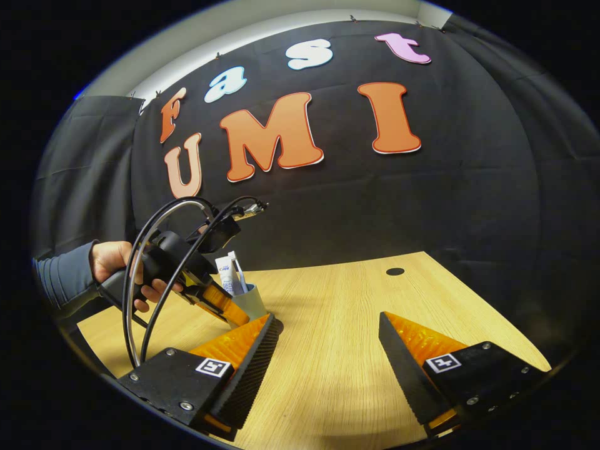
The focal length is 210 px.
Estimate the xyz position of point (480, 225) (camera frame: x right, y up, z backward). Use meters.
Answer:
(0.603, 0.002, -0.473)

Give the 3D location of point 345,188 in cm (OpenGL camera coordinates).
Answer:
(14.2, 13.1, -60.7)

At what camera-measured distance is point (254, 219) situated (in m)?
0.739

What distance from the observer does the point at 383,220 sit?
23.38 inches

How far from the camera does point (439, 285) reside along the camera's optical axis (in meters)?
0.358

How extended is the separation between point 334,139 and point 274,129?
0.715 feet

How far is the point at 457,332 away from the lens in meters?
0.200

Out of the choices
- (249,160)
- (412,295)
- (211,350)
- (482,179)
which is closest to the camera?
(211,350)

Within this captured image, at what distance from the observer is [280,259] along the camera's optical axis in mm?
749

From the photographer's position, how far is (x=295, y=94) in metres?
0.571

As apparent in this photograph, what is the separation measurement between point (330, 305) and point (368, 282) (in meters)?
0.137

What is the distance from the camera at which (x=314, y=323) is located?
1.188 ft

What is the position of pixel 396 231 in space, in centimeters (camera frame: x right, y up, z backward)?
(30.7, -2.3, -58.8)

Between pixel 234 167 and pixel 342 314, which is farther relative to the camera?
pixel 234 167

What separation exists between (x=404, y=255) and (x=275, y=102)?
2.505 feet

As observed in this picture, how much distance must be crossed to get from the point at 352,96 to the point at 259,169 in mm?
437

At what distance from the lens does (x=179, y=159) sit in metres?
0.801

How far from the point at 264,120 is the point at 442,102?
0.634 m

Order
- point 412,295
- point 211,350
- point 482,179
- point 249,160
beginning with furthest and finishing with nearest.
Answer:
point 249,160
point 482,179
point 412,295
point 211,350

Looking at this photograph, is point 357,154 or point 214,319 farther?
point 357,154

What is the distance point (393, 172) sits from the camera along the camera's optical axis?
1.788 feet

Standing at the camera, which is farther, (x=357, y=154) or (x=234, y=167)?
(x=234, y=167)

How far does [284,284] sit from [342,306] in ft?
0.828
